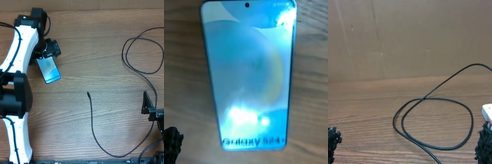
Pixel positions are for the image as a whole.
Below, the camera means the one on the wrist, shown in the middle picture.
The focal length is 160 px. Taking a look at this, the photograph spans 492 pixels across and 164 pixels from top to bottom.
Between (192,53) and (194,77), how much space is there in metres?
0.024

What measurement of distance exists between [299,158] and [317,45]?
147 millimetres

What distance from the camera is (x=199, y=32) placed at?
13.8cm

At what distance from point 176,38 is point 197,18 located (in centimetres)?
2.6

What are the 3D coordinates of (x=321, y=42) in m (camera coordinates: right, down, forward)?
(0.067, -0.035, 0.136)

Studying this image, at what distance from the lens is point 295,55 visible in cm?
14.2

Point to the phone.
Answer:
(247, 75)

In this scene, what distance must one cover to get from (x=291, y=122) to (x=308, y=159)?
67mm

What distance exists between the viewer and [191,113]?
0.176 meters

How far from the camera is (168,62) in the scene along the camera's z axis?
0.497 feet

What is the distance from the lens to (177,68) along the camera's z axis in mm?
154

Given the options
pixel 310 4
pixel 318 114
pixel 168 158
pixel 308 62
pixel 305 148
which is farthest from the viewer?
pixel 305 148

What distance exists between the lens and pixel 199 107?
17.2 cm

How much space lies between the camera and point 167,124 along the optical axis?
0.184 m

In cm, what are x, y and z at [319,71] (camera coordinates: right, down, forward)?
(7.1, -1.0, 14.7)

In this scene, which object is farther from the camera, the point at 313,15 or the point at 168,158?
the point at 313,15

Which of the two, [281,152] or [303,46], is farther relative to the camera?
[281,152]

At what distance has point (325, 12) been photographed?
0.412ft
